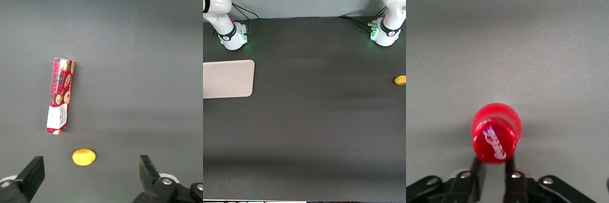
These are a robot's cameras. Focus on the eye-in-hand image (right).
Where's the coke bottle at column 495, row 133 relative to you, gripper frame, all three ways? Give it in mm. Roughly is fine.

Right: 2 millimeters, up: 26 millimeters, back: 8 millimeters

